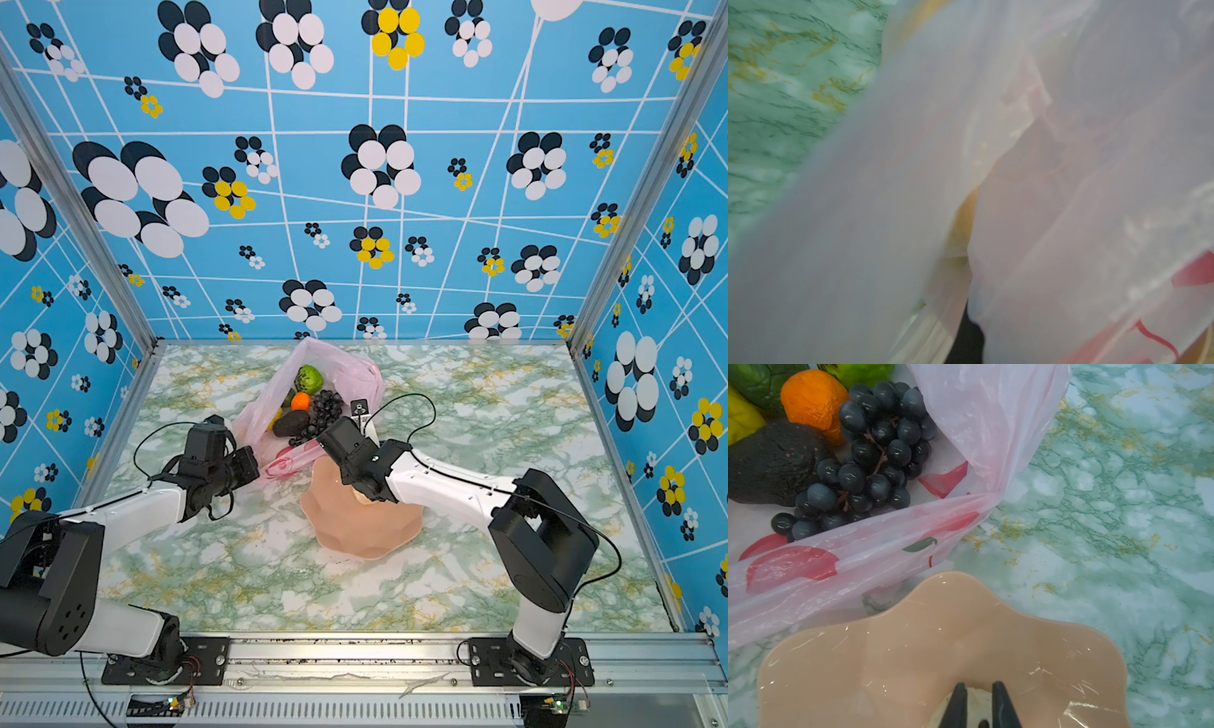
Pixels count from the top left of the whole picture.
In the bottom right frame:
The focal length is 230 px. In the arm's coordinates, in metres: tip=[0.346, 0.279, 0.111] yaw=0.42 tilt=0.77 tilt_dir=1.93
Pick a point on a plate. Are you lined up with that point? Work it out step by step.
Plate: at (879, 665)
Where the gripper would land if lowered straight down: (967, 674)
Offset right in the image ≈ -0.058 m
Offset up in the image ≈ 0.005 m
Image right, in the arm's axes = (cos(yaw), sin(yaw)) = (cos(0.42), sin(0.42)) = (0.913, 0.408)
Image up, in the arm's axes = (-sin(yaw), cos(yaw)) = (-0.408, 0.913)
Move = offset right * image right + offset up * image up = -0.058 * (0.913, 0.408) + 0.005 * (-0.408, 0.913) = (-0.055, -0.019) m
Target = tip + move = (0.346, 0.279) + (-0.055, -0.019) = (0.291, 0.260) m
Length of the move = sqrt((-0.055)^2 + (-0.019)^2) = 0.058 m
Lined up (within 0.02 m)? 0.058 >= 0.02, so no
